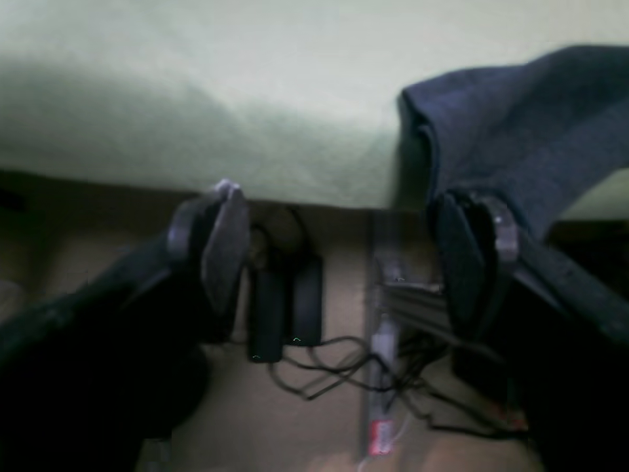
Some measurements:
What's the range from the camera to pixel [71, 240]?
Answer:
Maybe 0.744 m.
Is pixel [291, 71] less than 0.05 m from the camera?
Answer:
No.
